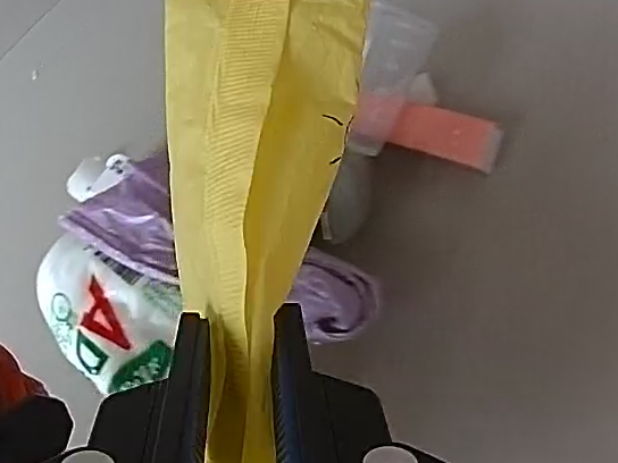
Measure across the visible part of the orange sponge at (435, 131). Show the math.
Real size: about 4.4 cm
Edge pixels: (396, 119), (497, 150)
Apparent size = sqrt((497 - 396)^2 + (150 - 119)^2) = 106 px
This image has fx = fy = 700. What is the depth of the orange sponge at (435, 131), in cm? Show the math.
Depth = focal length * real size / apparent size = 700 * 4.4 / 106 = 29.1 cm
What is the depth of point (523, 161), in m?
0.28
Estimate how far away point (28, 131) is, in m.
0.45
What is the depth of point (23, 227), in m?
0.39
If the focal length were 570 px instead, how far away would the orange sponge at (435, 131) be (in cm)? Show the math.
Depth = focal length * real size / apparent size = 570 * 4.4 / 106 = 23.7 cm
